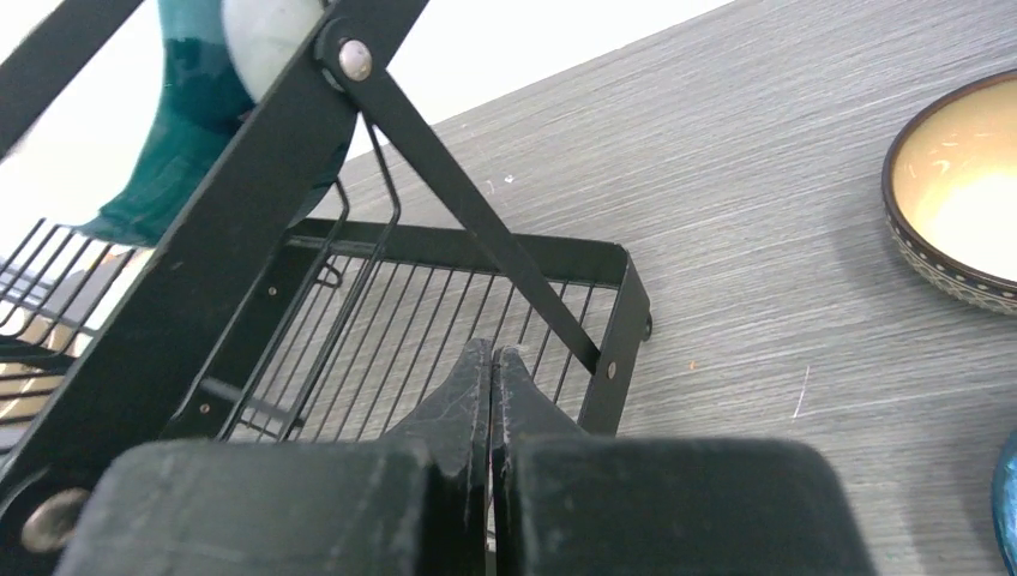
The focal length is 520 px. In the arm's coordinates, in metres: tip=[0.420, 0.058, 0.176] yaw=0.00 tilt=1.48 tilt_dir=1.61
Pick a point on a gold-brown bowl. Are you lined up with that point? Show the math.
Gold-brown bowl: at (951, 156)
Where the gripper would land, going straight down: (628, 485)
Error right in the picture ≈ 0.178 m
Error up in the picture ≈ 0.114 m
Picture right, in the arm's axes = (cos(yaw), sin(yaw)) = (cos(0.00), sin(0.00)) = (1.000, 0.000)
Picture up, in the arm's axes = (-sin(yaw), cos(yaw)) = (0.000, 1.000)
Move = error right × picture right + error up × picture up = 0.178 × (1.000, 0.000) + 0.114 × (0.000, 1.000) = (0.178, 0.114) m
New position = tip + move = (0.420, 0.058) + (0.178, 0.114) = (0.598, 0.172) m
Distance to move = √(0.178² + 0.114²) = 0.211 m
Lined up (within 0.02 m)? 0.211 ≥ 0.02, so no
